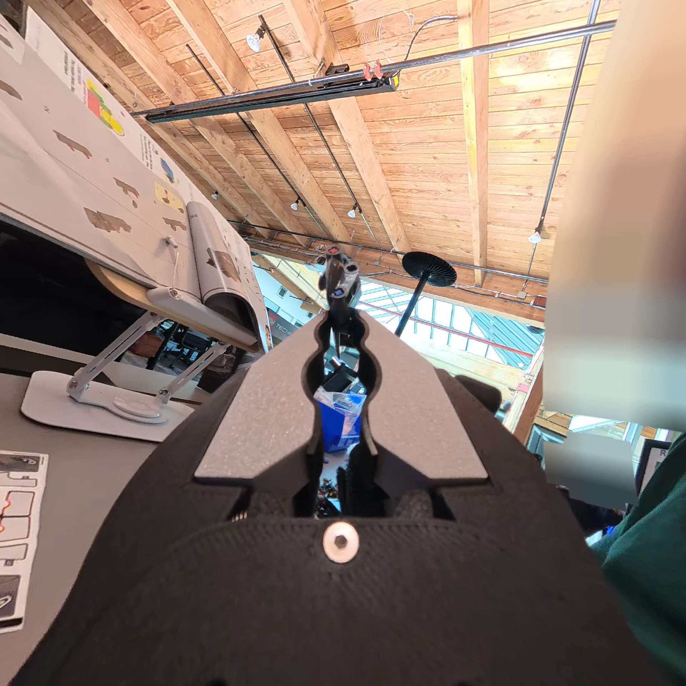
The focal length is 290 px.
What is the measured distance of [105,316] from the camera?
97.6cm

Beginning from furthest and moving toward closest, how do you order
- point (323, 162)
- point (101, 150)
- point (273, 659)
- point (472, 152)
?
point (323, 162), point (472, 152), point (101, 150), point (273, 659)

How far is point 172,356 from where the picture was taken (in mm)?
4136

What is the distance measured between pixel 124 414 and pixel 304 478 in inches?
16.22

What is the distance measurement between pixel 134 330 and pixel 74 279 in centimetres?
78.1

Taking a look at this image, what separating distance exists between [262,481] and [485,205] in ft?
12.840

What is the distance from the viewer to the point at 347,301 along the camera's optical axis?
0.403 feet

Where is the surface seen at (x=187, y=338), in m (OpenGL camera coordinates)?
(-2.029, 0.053, -3.744)

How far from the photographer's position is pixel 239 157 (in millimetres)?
4535

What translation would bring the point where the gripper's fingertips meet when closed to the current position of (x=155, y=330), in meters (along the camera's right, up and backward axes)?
(-2.220, 0.135, -3.265)

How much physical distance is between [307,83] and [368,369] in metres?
3.174

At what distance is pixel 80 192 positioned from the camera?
0.874 feet

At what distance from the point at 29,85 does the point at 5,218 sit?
0.146 m

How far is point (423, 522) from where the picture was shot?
52 millimetres

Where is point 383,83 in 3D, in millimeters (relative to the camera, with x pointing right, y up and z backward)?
(302, 1917, -2123)

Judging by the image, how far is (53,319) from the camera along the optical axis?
879 millimetres

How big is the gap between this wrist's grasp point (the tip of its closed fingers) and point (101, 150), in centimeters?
36.1

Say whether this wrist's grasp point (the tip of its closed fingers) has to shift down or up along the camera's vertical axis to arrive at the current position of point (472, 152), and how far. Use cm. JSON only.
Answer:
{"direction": "up", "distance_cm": 163.1}

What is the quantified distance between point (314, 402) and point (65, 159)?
355mm

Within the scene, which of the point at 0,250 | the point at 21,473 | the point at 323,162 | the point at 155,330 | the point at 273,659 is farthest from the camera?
the point at 323,162

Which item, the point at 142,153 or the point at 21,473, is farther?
the point at 142,153

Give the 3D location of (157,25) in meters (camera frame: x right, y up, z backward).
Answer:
(-1.990, 3.410, -3.092)

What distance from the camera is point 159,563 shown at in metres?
0.047

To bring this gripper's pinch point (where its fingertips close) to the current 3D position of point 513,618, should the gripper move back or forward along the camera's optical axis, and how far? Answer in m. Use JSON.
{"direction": "back", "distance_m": 0.110}

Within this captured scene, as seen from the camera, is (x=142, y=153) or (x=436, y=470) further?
(x=142, y=153)

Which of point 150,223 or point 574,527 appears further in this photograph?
point 150,223

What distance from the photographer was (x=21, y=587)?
153mm
